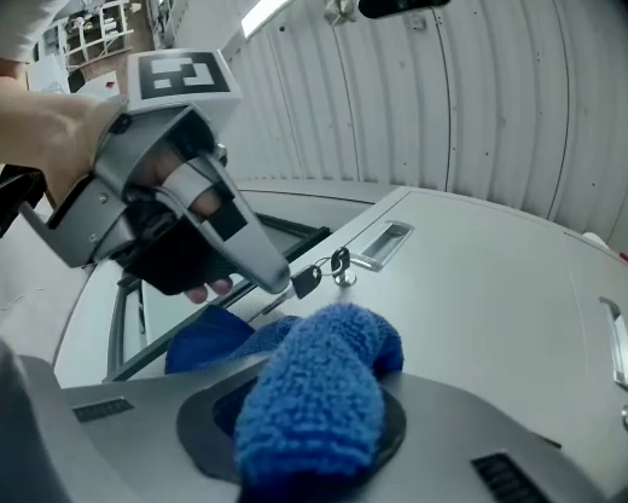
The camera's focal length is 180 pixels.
Prompt: Tell me which of point (451, 295) and point (250, 159) is more distant from the lens.
Response: Point (250, 159)

Prompt: Along the viewing direction, how far away is point (269, 215), in millimeters?
Response: 2467 millimetres

Prompt: i need the depth for point (192, 156)
Use millimeters.
Response: 84 millimetres

Prompt: Depth estimate for point (263, 272), please. Use millimeters.
Response: 116 millimetres

